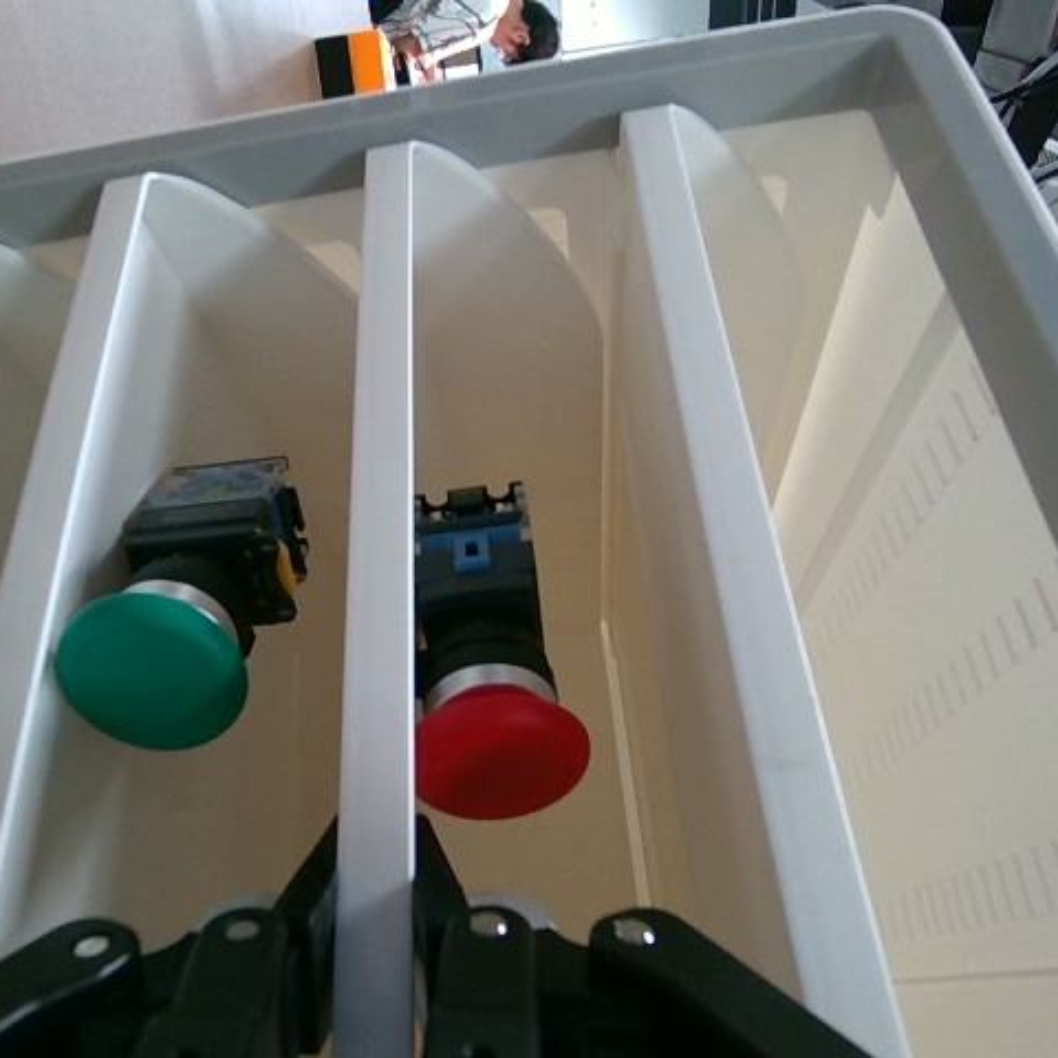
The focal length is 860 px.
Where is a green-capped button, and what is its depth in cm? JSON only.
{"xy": [148, 666], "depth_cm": 17.0}
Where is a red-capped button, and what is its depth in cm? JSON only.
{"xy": [501, 750], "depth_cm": 15.7}
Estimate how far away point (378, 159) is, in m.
0.217
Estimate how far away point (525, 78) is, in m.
0.209
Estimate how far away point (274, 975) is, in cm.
10.4
